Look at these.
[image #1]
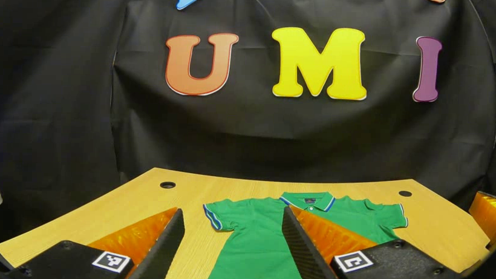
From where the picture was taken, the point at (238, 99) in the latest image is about 67.0 cm away.
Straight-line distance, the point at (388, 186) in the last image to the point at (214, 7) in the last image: 107.6 cm.
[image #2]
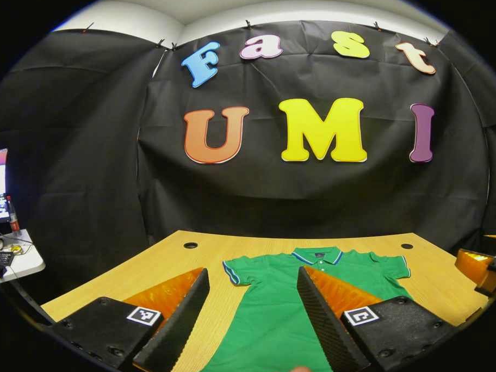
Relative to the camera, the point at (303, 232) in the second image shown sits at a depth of 67.3 cm.
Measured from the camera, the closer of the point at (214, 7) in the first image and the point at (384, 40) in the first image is the point at (384, 40) in the first image.
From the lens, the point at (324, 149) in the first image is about 67.7 cm away.
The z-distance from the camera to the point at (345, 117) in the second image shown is 55.9 cm.
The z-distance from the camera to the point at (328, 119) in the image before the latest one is 63.9 cm.
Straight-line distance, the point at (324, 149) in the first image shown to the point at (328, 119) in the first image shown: 12.8 cm.
